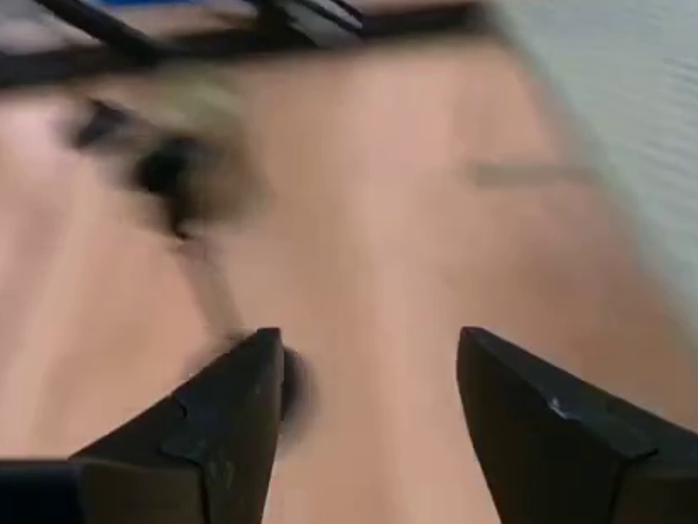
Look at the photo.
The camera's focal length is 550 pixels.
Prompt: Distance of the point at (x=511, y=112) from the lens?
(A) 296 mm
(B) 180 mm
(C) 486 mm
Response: C

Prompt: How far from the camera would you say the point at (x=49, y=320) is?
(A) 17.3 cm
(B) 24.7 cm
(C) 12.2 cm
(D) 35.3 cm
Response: D

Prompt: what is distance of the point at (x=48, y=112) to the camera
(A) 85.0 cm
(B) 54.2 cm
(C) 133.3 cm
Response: B

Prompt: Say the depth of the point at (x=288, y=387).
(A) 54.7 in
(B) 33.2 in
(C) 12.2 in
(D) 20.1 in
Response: C

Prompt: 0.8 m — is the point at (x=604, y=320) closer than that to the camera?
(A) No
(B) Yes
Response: B

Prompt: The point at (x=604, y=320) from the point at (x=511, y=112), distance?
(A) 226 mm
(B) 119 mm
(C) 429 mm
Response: A

